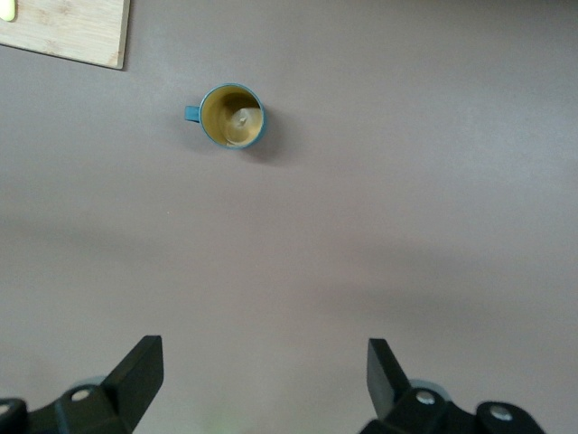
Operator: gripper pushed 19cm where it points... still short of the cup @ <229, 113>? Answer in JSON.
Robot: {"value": true}
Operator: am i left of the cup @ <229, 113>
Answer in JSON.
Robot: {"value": false}
